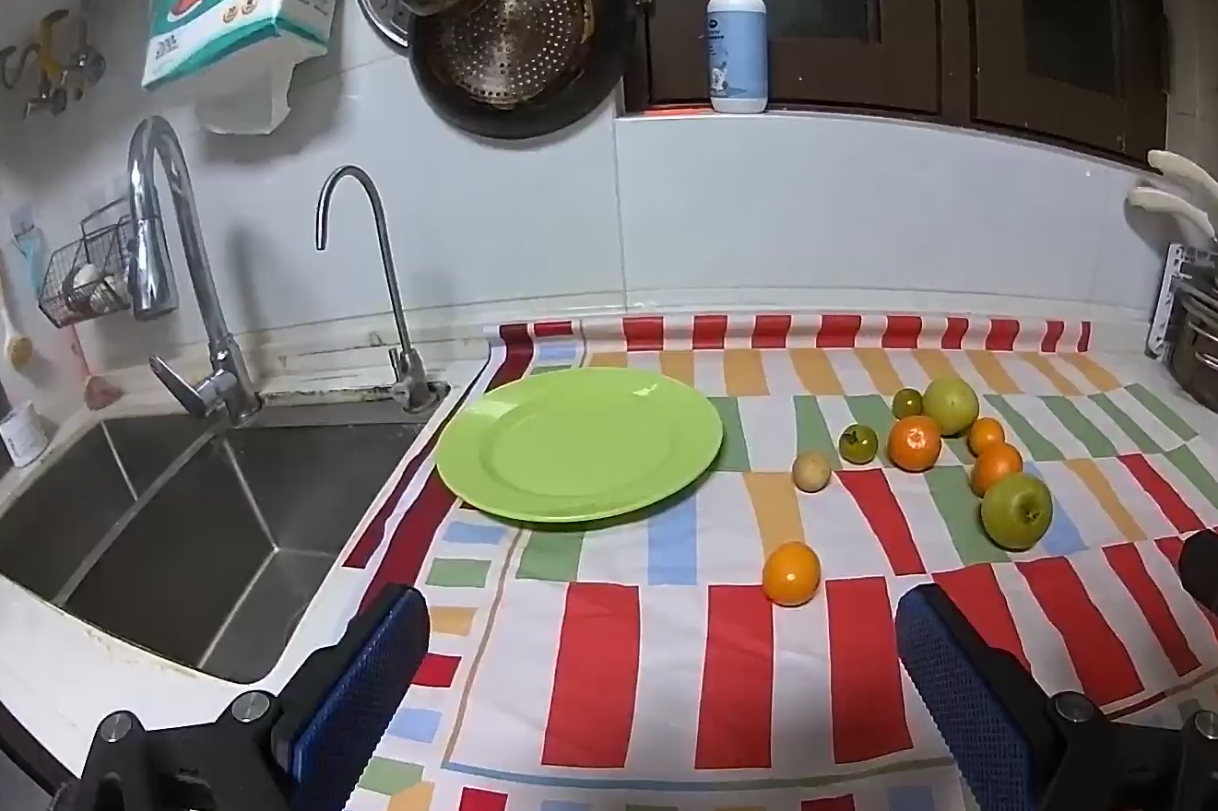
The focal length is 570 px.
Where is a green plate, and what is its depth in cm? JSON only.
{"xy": [563, 446], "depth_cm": 43.8}
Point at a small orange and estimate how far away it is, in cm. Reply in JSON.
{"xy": [999, 459], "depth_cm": 34.4}
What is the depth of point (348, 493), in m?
0.581
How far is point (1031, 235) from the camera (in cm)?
53.3
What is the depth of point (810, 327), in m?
0.582
